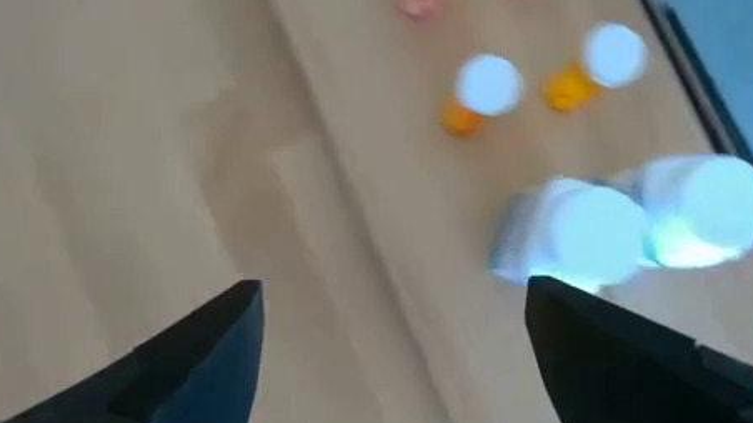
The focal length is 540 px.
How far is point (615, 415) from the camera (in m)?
0.078
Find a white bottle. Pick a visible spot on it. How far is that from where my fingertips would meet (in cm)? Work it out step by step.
Where the fingertips would meet: pixel (400, 303), depth ≈ 10.9 cm
White bottle: pixel (707, 199), depth ≈ 20.9 cm
Forward = object depth - fingertip depth = 20.9 - 10.9 = 10.0 cm
Right of the fingertips ≈ 13.0 cm
Down from the fingertips ≈ -2.3 cm
Distance = √(forward² + right² + down²) = √(10.0² + 13.0² + (-2.3)²) = 16.6 cm
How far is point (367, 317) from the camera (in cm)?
32.6
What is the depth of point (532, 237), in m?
0.222
